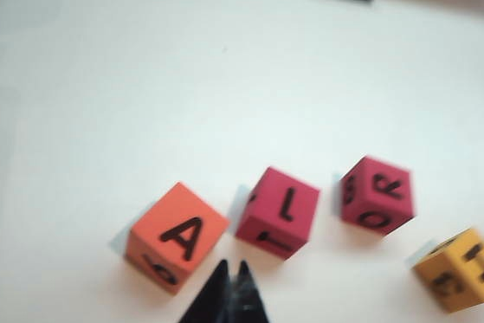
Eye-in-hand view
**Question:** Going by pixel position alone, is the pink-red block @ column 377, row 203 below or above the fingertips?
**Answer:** Above.

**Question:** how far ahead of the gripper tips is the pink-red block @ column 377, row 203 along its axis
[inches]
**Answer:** 8.2 in.

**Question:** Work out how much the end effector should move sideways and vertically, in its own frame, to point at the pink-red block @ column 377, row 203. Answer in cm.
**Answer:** Right: 10.3 cm, down: 15.8 cm.

